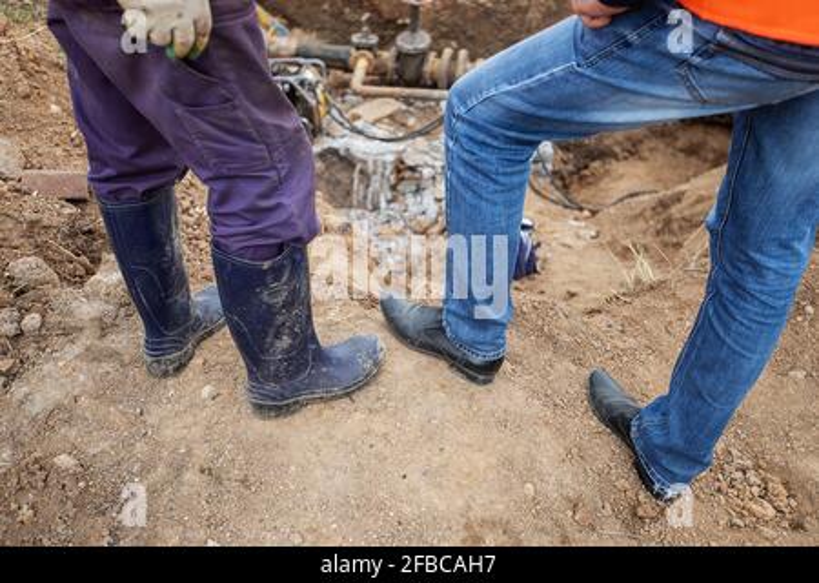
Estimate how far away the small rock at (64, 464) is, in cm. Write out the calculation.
Opposite edges: (54, 457), (79, 468)
Actual size ≈ 7.7 cm
Size in the image = √((79 − 54)² + (468 − 457)²) = 27 px
Focal length ≈ 710 px
Depth = focal length × actual size ÷ size in the image = 710 × 7.7 ÷ 27 = 202.5 cm
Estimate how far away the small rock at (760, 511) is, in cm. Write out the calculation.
Opposite edges: (746, 501), (774, 517)
Actual size ≈ 9.6 cm
Size in the image = √((774 − 746)² + (517 − 501)²) = 32 px
Depth = focal length × actual size ÷ size in the image = 710 × 9.6 ÷ 32 = 213.0 cm
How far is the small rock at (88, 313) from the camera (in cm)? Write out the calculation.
Opposite edges: (50, 306), (116, 317)
Actual size ≈ 23.2 cm
Size in the image = √((116 − 50)² + (317 − 306)²) = 67 px
Depth = focal length × actual size ÷ size in the image = 710 × 23.2 ÷ 67 = 245.9 cm
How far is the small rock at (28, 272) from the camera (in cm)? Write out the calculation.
Opposite edges: (6, 278), (52, 268)
Actual size ≈ 16.7 cm
Size in the image = √((52 − 6)² + (278 − 268)²) = 47 px
Depth = focal length × actual size ÷ size in the image = 710 × 16.7 ÷ 47 = 252.3 cm
